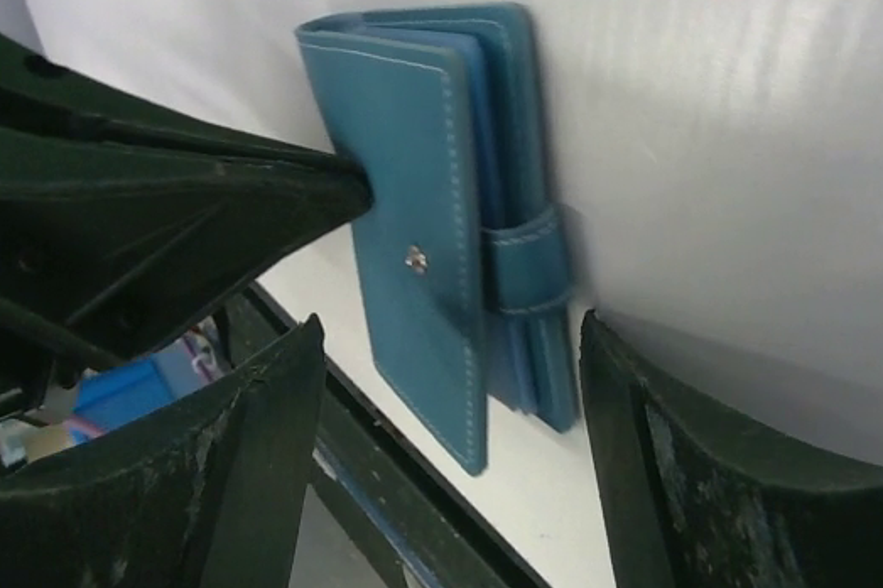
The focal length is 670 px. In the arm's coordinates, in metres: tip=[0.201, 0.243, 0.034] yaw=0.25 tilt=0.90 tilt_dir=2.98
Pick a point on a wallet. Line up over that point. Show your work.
Wallet: pixel (424, 92)
Where the gripper would land: (467, 327)
Offset right in the picture ≈ -0.013 m
Offset up in the picture ≈ 0.052 m
Picture right, in the arm's axes = (cos(yaw), sin(yaw)) = (cos(0.25), sin(0.25)) = (0.969, 0.247)
Picture up, in the arm's axes = (-sin(yaw), cos(yaw)) = (-0.247, 0.969)
Move = offset right × picture right + offset up × picture up = -0.013 × (0.969, 0.247) + 0.052 × (-0.247, 0.969) = (-0.025, 0.047) m
Target = tip + move = (0.201, 0.243) + (-0.025, 0.047) = (0.176, 0.290) m
Length of the move = √((-0.025)² + 0.047²) = 0.053 m
Lined up before moving (within 0.02 m)? 0.053 ≥ 0.02, so no
